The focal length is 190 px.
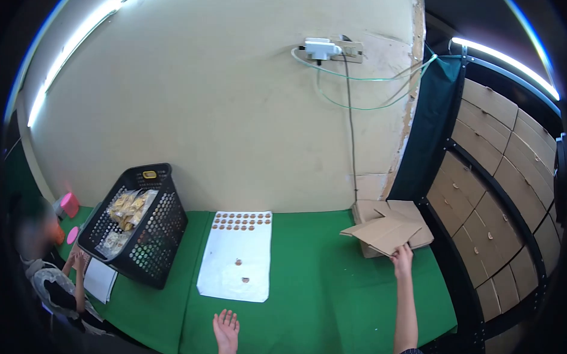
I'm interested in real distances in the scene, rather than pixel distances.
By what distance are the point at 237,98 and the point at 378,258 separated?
2.977 ft

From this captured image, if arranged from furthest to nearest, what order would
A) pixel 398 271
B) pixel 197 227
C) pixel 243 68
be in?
1. pixel 197 227
2. pixel 243 68
3. pixel 398 271

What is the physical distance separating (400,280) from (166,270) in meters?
0.897

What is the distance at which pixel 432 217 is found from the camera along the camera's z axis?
72.7 centimetres

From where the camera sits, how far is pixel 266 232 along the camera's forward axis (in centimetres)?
87.5

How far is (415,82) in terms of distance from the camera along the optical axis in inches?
20.67

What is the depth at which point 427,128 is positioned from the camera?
63.2 centimetres

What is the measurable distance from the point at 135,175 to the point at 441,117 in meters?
1.611

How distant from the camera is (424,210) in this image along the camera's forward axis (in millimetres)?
804

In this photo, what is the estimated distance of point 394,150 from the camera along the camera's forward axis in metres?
0.736

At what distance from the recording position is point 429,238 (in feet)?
2.037

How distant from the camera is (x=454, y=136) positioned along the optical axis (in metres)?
0.571

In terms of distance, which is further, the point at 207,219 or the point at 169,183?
the point at 207,219

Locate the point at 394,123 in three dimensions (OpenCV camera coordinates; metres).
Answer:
(0.464, -0.227, 0.651)

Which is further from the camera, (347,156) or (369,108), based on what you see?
(347,156)

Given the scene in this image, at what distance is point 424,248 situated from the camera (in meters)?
0.675

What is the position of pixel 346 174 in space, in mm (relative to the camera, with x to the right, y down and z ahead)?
(289, -12, 818)

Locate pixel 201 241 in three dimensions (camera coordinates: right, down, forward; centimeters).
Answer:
(-41.2, 32.4, 82.3)

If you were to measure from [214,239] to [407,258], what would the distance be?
0.830 metres

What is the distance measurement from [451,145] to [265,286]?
107.6 cm

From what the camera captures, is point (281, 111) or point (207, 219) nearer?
point (281, 111)

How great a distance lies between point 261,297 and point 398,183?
868 mm

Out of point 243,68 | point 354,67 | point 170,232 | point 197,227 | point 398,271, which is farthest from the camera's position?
point 197,227
